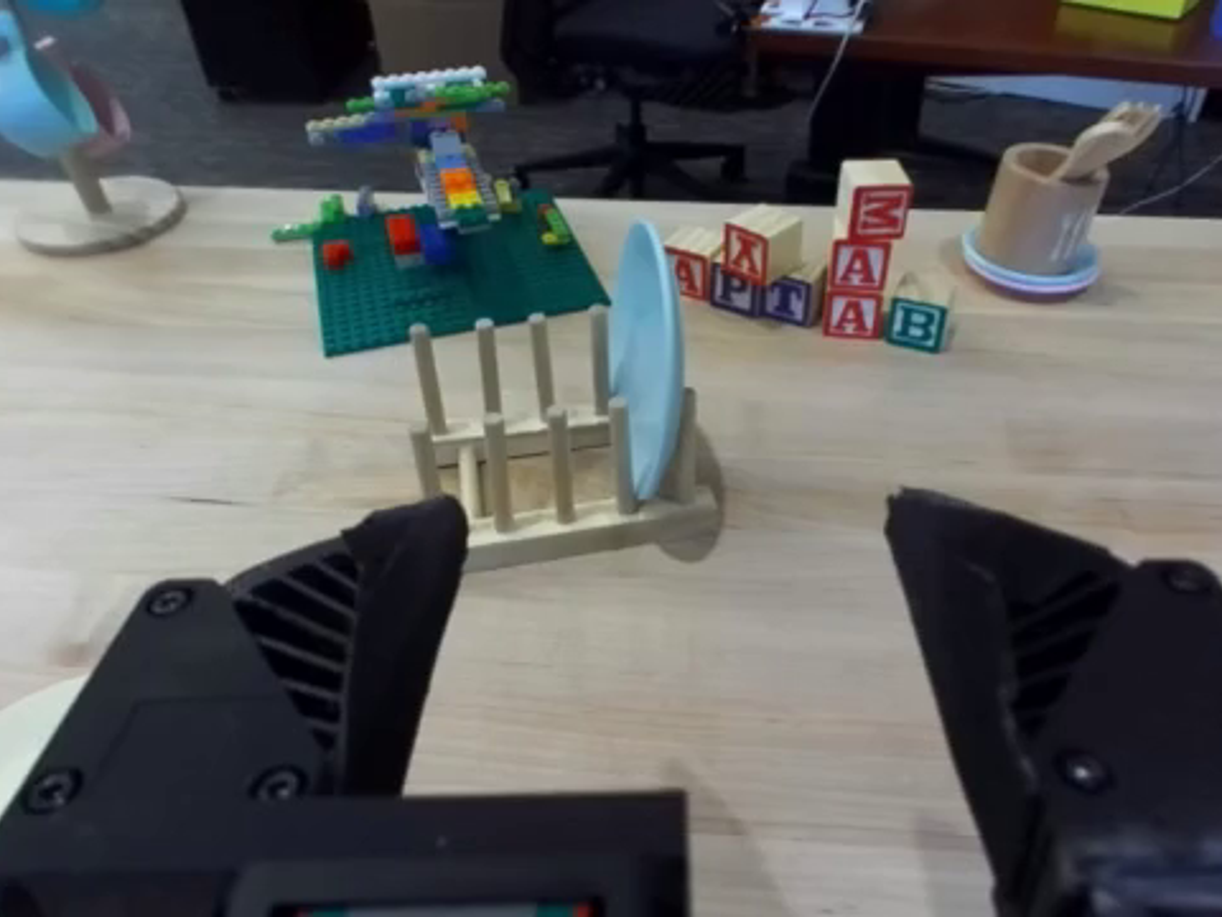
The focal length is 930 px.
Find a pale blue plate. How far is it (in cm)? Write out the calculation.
Location: (645, 317)
Endpoints: (646, 222), (646, 497)
Size in pixels = 497 - 222 = 275 px
Physical size ~ 10.5 cm
Distance = focal length * physical size / size in pixels = 930 * 10.5 / 275 = 35.5 cm
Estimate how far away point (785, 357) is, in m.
0.498
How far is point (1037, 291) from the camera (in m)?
0.535
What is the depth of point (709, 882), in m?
0.284
